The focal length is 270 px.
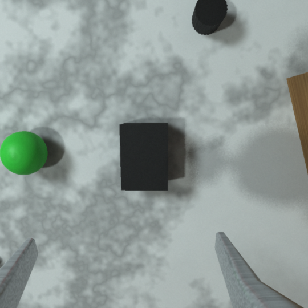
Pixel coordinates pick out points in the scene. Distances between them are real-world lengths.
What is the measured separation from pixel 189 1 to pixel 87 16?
98mm

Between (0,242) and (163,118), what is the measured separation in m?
0.229

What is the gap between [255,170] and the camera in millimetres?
280

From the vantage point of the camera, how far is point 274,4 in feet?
0.838

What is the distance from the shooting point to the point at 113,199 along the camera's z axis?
290 millimetres

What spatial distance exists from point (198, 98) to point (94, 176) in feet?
0.437

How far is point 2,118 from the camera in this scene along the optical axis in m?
0.280

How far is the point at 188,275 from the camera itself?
300 mm

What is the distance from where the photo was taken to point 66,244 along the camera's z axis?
0.983 ft

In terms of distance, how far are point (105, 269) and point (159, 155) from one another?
0.501 ft

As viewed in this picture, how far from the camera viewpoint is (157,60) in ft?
0.873

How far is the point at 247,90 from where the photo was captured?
0.268 meters

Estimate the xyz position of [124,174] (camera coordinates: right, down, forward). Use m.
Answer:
(-0.027, 0.018, 0.248)

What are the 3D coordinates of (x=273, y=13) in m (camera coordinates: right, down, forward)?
(0.110, -0.130, 0.257)
